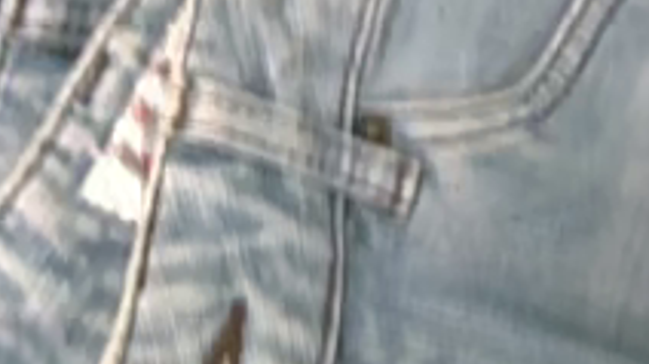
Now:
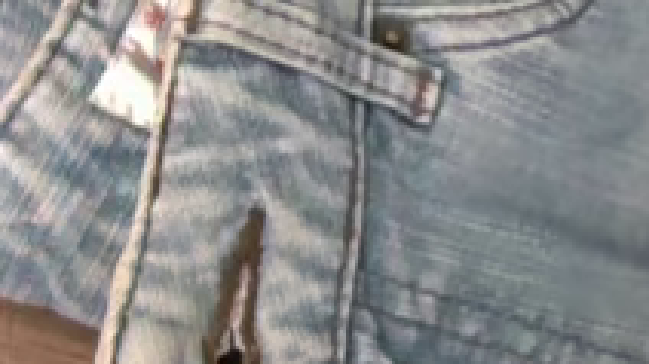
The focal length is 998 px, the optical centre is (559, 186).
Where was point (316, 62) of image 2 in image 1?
[299, 157]
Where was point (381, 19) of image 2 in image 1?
[361, 113]
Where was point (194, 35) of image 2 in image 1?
[180, 131]
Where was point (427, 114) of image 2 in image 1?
[405, 205]
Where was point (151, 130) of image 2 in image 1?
[138, 223]
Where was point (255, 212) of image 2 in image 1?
[237, 305]
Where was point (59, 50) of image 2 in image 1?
[50, 148]
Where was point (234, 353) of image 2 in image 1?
out of view
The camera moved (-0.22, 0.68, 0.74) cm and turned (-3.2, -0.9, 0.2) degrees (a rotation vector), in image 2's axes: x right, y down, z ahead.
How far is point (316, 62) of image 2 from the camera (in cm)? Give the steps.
Same point in image 1: (299, 157)
Lens distortion: small
With the camera's turn undone = (299, 157) rotated by (3.2, 0.9, -0.2) degrees = (315, 102)
Parallax in y = 102 − 62 = 40 px
Pixels from centre = 102 − 186 = -84 px
Depth = (focal length × move down − pixels from centre × move ahead) / parallax = (998 × 0.68 − (-84) × 0.74) / 40 = (678.64 − (-62.16)) / 40 = 740.8 / 40 = 18.5 cm
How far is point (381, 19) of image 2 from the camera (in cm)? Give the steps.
Same point in image 1: (361, 113)
Lens distortion: small
With the camera's turn undone = (361, 113) rotated by (3.2, 0.9, -0.2) degrees = (376, 58)
Parallax in y = 58 − 19 = 39 px
Pixels from centre = 58 − 186 = -128 px
Depth = (focal length × move down − pixels from centre × move ahead) / parallax = (998 × 0.68 − (-128) × 0.74) / 39 = (678.64 − (-94.72)) / 39 = 773.36 / 39 = 19.8 cm
